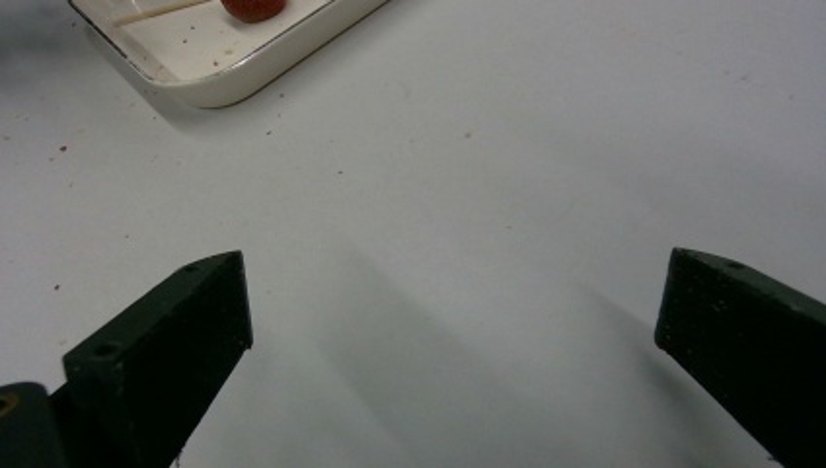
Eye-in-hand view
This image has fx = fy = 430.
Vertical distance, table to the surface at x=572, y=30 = 0.0 cm
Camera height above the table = 11.0 cm
